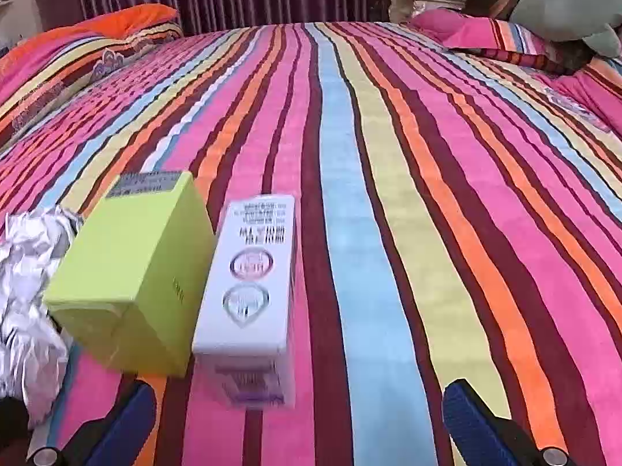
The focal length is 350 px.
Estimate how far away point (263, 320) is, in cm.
10.8
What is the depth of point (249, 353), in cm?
10.3
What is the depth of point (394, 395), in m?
0.14
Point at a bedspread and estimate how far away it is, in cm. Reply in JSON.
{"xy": [483, 235], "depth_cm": 19.7}
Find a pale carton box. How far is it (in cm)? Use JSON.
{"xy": [242, 349], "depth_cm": 10.3}
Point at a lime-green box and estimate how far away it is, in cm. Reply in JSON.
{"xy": [127, 286], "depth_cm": 11.2}
